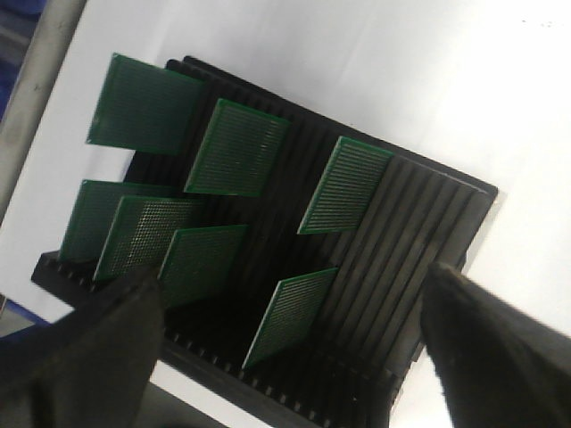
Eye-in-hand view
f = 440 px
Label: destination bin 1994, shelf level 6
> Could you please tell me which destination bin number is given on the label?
The destination bin number is 1994.
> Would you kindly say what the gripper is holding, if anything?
The gripper does not appear to be holding anything.
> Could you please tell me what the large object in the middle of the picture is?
It is a black slotted rack.
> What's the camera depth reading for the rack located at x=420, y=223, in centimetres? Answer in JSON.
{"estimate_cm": 29.6}
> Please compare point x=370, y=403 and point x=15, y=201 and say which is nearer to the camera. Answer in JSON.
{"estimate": "point x=370, y=403"}
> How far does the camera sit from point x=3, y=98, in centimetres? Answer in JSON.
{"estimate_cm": 36.7}
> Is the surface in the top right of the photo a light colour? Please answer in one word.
Yes
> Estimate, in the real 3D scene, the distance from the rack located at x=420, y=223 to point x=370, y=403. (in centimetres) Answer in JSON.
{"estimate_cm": 12.2}
